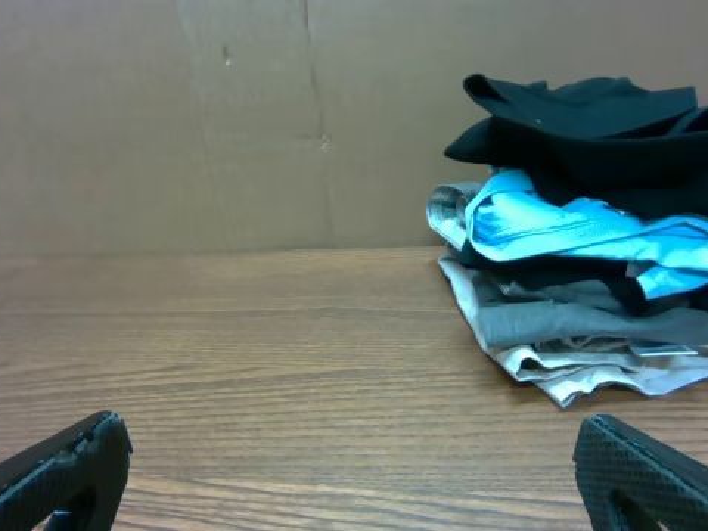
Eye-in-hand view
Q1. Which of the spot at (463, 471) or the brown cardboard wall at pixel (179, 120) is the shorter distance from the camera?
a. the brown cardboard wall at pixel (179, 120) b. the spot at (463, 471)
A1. b

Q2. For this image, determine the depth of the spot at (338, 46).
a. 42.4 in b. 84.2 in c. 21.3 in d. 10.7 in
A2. c

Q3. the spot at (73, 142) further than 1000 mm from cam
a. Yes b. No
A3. b

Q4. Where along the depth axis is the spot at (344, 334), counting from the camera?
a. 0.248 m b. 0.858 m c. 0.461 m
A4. c

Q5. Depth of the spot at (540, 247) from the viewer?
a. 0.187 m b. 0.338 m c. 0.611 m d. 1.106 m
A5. b

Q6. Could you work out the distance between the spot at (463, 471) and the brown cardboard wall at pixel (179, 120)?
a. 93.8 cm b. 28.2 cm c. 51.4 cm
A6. c

